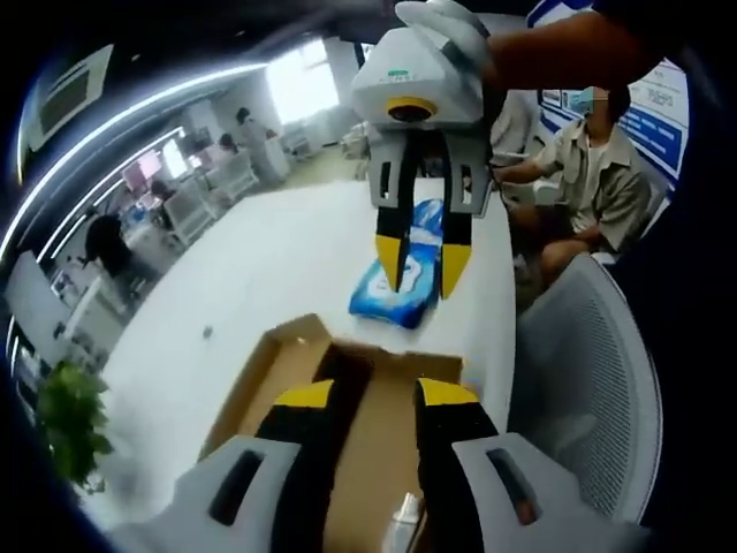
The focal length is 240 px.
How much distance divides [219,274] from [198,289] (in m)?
0.087

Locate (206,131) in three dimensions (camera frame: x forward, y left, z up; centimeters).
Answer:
(251.3, 258.3, 215.1)

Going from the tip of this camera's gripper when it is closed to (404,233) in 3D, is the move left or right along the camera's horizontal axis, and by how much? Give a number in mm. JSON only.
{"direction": "right", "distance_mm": 23}

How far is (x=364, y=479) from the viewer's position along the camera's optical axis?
216 mm

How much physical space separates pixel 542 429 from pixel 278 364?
386 millimetres

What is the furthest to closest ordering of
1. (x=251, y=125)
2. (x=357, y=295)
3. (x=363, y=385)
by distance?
(x=251, y=125) > (x=357, y=295) > (x=363, y=385)

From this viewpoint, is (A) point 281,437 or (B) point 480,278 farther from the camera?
(B) point 480,278

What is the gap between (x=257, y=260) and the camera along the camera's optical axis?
62.0 cm

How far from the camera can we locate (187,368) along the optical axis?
388mm

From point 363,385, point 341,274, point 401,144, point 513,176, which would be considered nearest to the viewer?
point 401,144

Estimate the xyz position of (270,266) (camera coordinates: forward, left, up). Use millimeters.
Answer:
(584, 277, 20)

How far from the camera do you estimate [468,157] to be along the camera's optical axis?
5.67 inches

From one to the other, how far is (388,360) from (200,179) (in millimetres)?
3366

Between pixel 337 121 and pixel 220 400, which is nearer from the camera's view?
pixel 220 400

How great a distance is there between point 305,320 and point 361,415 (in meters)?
0.146

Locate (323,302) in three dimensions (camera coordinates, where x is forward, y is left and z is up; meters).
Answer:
(0.455, 0.104, -0.053)

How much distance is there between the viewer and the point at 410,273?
411 millimetres

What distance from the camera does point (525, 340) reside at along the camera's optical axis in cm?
31.0

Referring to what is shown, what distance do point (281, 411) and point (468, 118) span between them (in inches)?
6.57

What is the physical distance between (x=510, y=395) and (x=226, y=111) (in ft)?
21.114

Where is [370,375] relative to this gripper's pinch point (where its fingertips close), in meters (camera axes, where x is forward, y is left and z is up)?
(0.196, 0.008, -0.090)

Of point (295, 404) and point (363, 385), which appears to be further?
point (363, 385)

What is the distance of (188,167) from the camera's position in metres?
2.552

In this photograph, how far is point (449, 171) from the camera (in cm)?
15.5

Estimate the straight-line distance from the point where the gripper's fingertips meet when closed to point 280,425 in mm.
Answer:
65

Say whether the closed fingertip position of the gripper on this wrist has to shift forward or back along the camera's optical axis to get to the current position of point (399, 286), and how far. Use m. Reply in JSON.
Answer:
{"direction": "forward", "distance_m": 0.080}

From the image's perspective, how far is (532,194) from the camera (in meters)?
0.983
